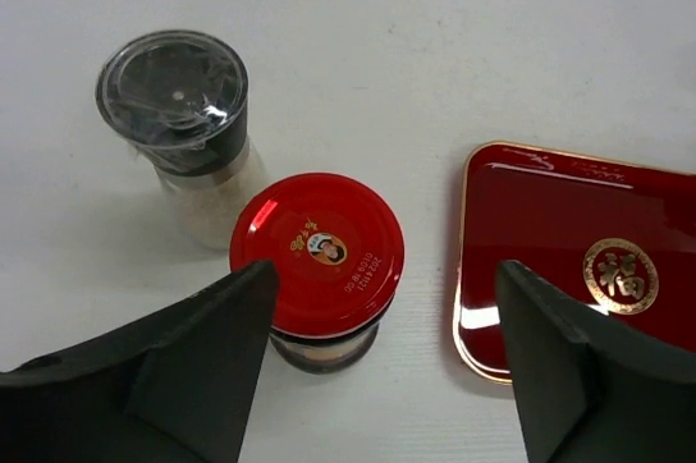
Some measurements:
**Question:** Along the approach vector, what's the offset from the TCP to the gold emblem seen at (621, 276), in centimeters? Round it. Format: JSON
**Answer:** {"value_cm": 11}

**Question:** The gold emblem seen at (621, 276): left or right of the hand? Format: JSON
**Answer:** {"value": "right"}

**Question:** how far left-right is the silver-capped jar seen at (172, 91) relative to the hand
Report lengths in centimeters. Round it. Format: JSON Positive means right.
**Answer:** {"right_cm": -9}

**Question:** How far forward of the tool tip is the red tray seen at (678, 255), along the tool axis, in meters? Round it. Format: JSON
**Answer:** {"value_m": 0.13}

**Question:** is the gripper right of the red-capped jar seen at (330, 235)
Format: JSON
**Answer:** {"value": true}

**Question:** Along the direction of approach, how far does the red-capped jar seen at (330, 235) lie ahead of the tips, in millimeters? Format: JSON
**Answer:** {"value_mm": 32}

